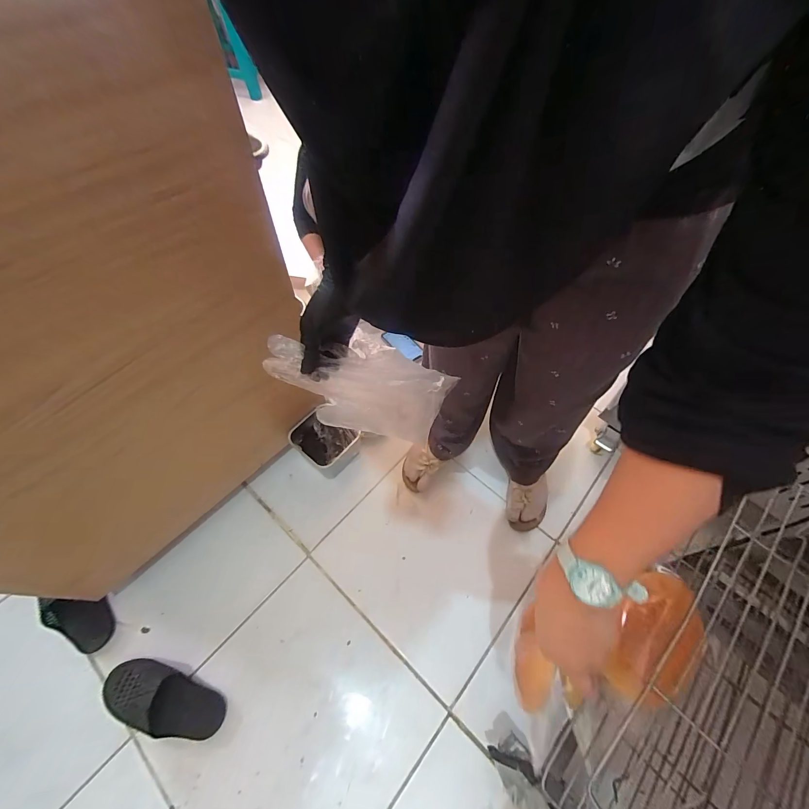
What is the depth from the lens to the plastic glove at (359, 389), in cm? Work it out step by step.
Opposite edges: (262, 364), (442, 402)
Physical size parallel to the image plane ≈ 23.5 cm
Size in the image = √((442 - 262)² + (402 - 364)²) = 184 px
Focal length ≈ 360 px
Depth = focal length · physical size / size in the image = 360 · 23.5 / 184 = 46.0 cm
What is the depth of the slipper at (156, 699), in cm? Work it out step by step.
Opposite edges: (107, 677), (219, 728)
Physical size parallel to the image plane ≈ 22.1 cm
Size in the image = √((219 - 107)² + (728 - 677)²) = 123 px
Depth = focal length · physical size / size in the image = 360 · 22.1 / 123 = 64.7 cm
